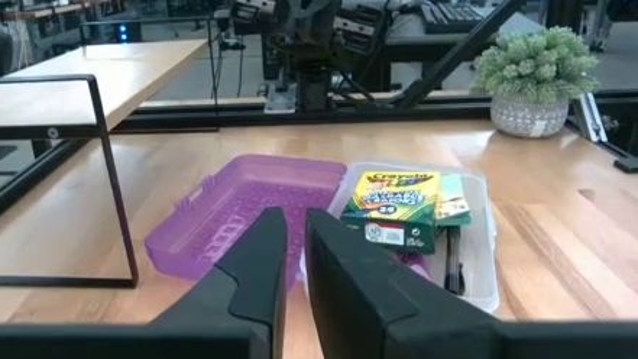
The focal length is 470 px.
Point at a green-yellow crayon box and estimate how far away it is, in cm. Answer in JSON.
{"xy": [388, 210], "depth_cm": 37.8}
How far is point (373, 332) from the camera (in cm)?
6.2
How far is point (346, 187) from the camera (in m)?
0.439
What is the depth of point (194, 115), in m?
0.779
